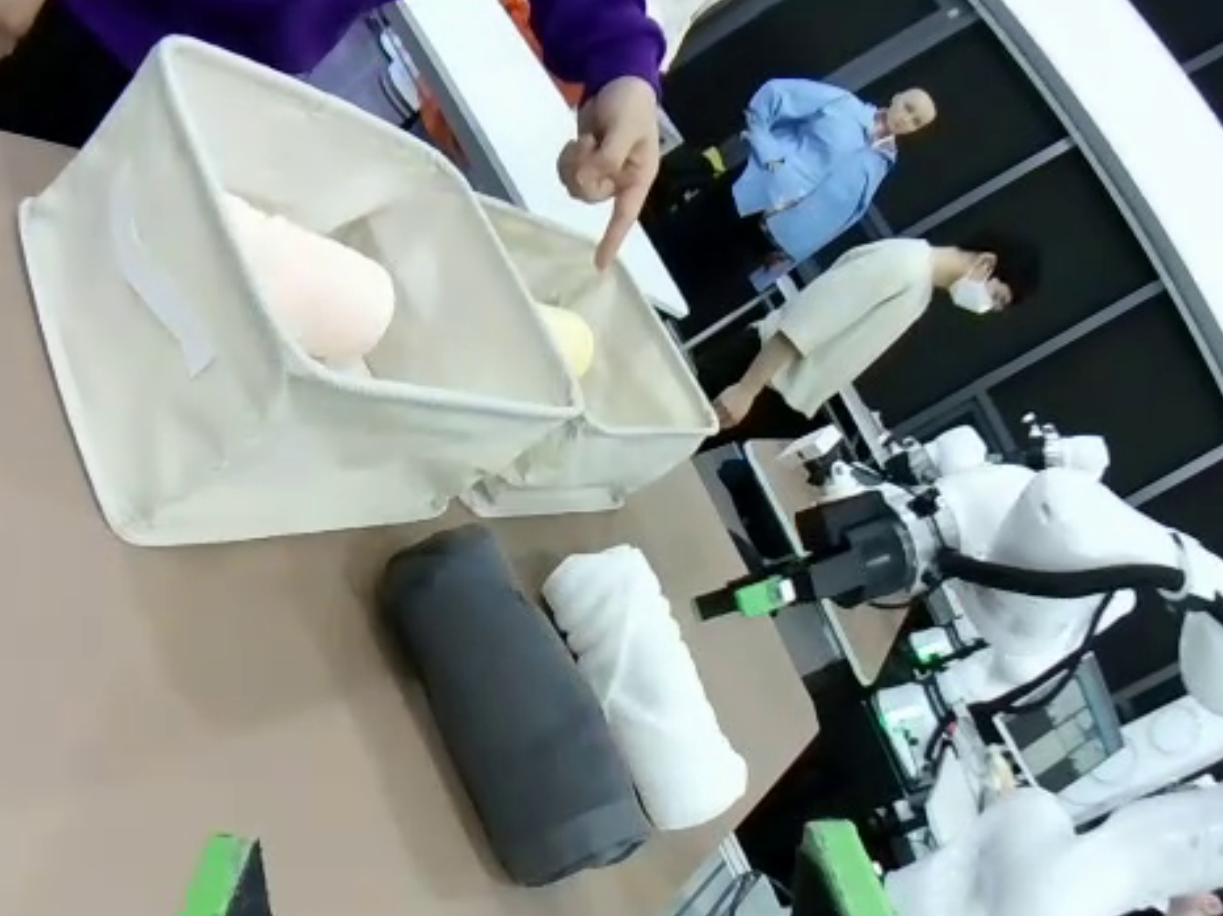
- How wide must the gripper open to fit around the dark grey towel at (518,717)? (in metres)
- I'd put it at 0.084 metres.
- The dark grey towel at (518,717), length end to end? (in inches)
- Roughly 7.8 inches.
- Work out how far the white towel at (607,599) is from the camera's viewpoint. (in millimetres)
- I'd estimate 667 millimetres.
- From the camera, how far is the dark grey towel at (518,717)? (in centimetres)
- Roughly 50.7 centimetres.
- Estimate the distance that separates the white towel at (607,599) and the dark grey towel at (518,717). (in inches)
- Just about 7.2 inches.
